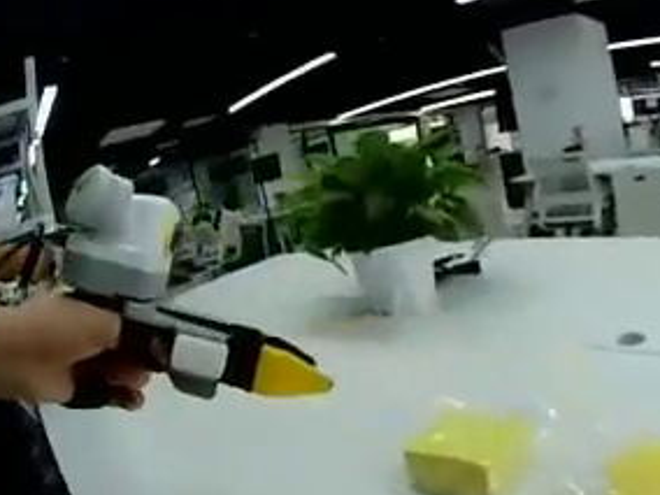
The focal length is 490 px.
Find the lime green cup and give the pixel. Not in view.
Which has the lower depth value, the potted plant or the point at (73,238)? The point at (73,238).
